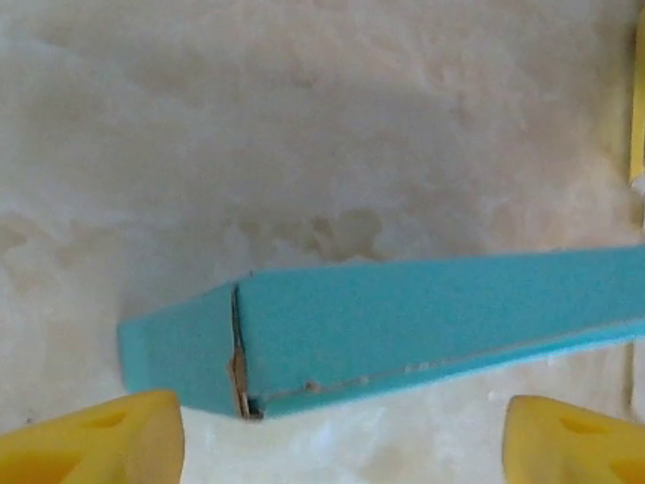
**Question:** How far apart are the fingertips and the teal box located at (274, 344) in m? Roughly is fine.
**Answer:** Around 0.04 m.

